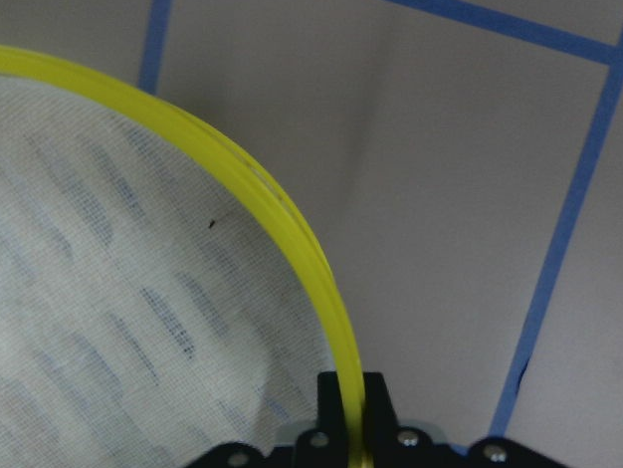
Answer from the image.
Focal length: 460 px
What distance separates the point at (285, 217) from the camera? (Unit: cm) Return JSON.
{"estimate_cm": 12.6}
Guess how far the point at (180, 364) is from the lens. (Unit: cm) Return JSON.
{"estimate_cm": 17.4}
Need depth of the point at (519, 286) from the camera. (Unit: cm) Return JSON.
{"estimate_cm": 25.0}
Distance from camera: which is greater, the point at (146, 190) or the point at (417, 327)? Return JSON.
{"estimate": "point at (417, 327)"}
